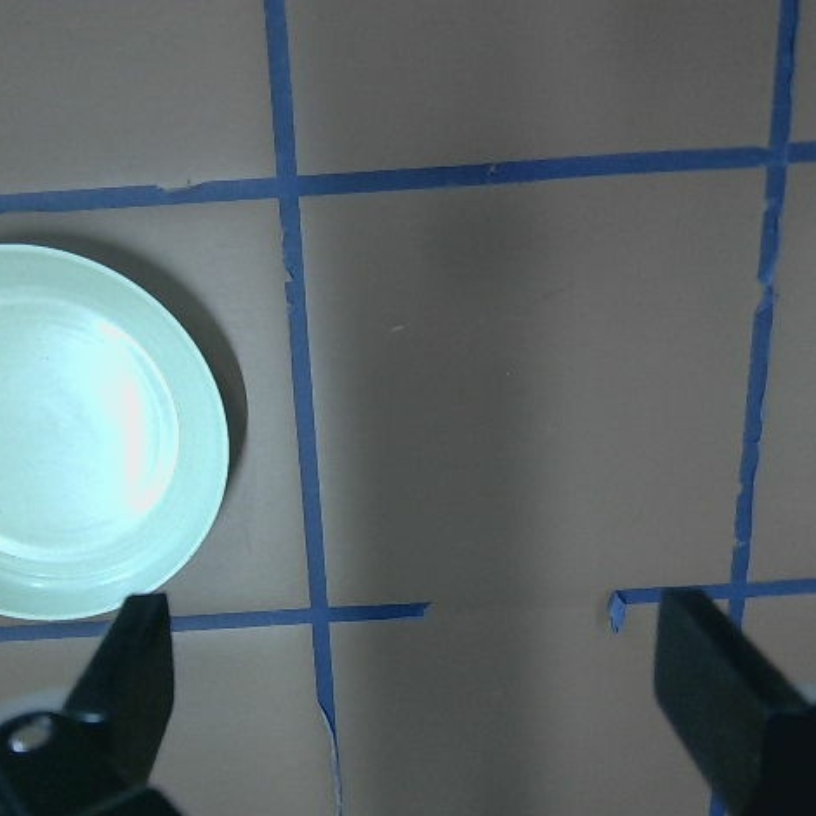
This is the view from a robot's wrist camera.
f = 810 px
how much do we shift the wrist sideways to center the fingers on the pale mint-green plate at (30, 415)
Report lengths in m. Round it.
My estimate is 0.19m to the left.
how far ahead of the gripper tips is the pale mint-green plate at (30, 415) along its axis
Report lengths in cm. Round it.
Roughly 26cm.
